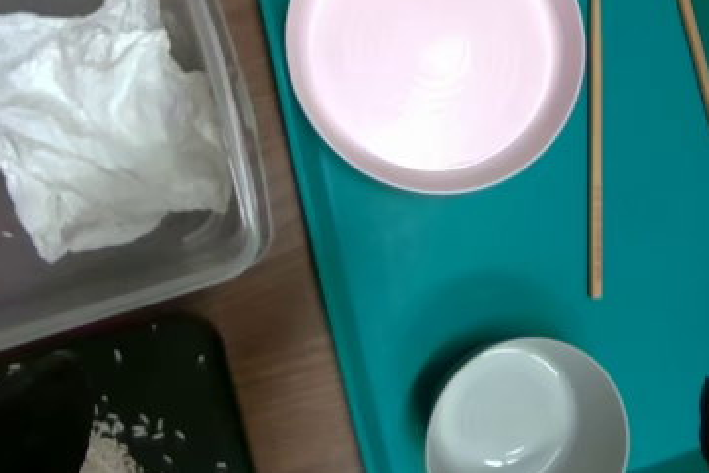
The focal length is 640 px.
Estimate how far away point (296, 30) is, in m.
0.383
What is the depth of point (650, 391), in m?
0.422
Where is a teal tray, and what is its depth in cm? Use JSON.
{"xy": [451, 270], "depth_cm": 40.5}
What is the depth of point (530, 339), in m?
0.371
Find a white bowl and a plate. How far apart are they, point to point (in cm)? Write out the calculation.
White bowl: pixel (526, 454), depth ≈ 40.1 cm
Plate: pixel (434, 30), depth ≈ 40.8 cm
Offset in the image plane ≈ 27.4 cm
Depth offset = 40.8 − 40.1 = 0.7 cm
Distance = √(offset in the image plane² + depth offset²) = √(27.4² + 0.7²) = 27.4 cm
